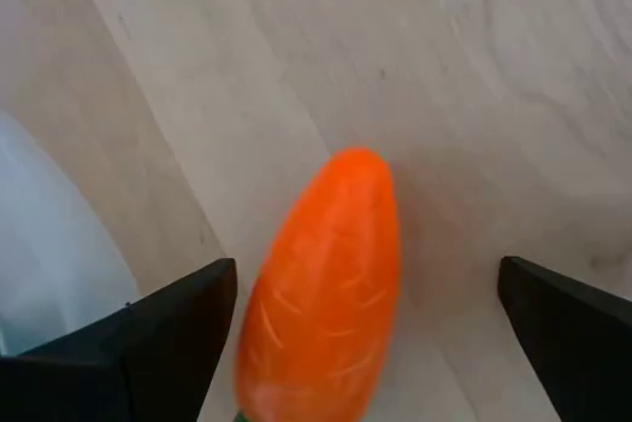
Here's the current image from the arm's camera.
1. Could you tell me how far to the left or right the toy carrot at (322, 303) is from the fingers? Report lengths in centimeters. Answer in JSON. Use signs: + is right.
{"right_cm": -1.2}
